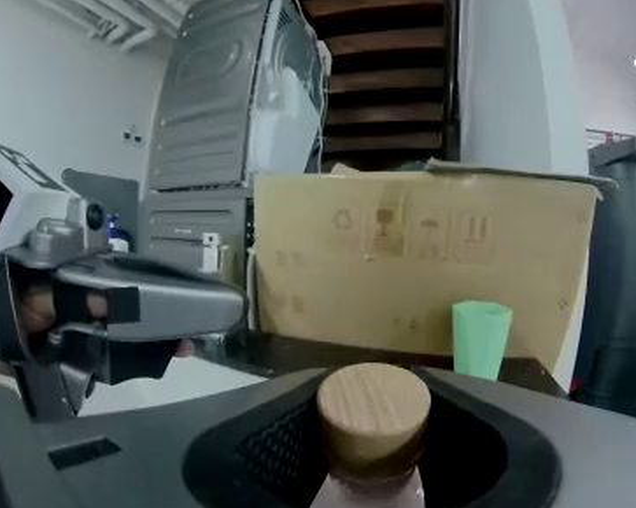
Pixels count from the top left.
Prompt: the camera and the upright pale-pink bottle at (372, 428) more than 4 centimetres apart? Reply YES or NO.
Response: YES

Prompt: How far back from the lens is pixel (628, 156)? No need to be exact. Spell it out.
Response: thirty-eight centimetres

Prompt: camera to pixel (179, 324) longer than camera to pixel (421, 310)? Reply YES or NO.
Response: NO

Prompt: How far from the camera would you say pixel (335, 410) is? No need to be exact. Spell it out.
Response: seven centimetres

